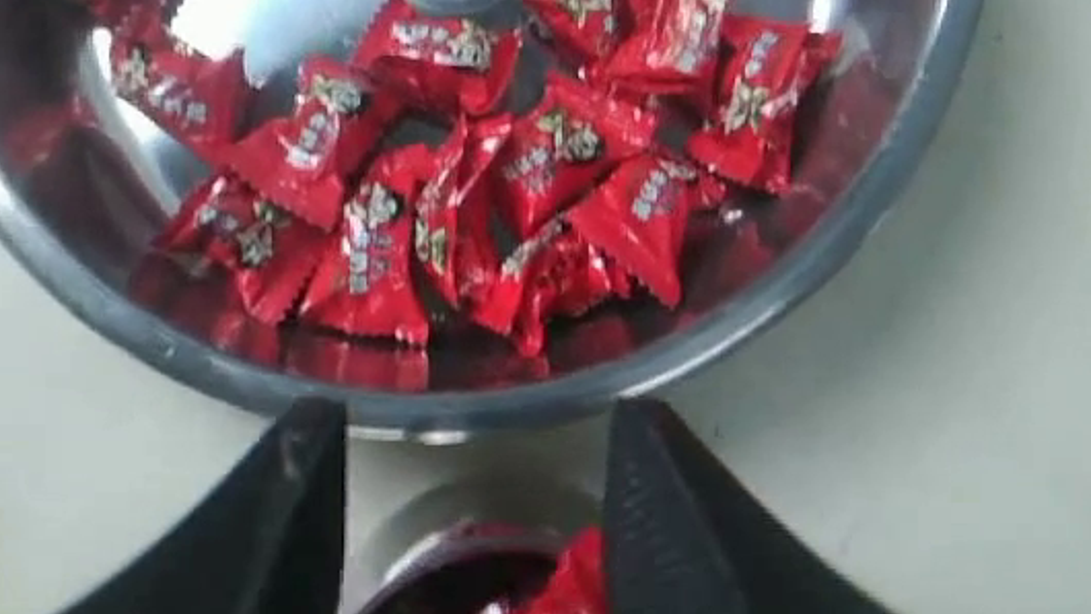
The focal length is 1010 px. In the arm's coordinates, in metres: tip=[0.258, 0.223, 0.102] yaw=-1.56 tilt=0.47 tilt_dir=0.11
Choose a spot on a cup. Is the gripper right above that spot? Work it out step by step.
Cup: pixel (431, 575)
Going straight down, the gripper lands at: (496, 408)
Offset right in the picture: about -0.009 m
Offset up in the picture: about -0.022 m
Picture right, in the arm's axes = (cos(yaw), sin(yaw)) = (cos(-1.56), sin(-1.56)) = (0.011, -1.000)
Picture up, in the arm's axes = (-sin(yaw), cos(yaw)) = (1.000, 0.011)
Move = offset right * picture right + offset up * picture up = -0.009 * (0.011, -1.000) + (-0.022) * (1.000, 0.011) = (-0.022, 0.009) m
Goal = tip + move = (0.258, 0.223) + (-0.022, 0.009) = (0.236, 0.232) m
Length of the move = sqrt((-0.022)^2 + 0.009^2) = 0.024 m
Lined up (within 0.02 m)? 0.024 >= 0.02, so no
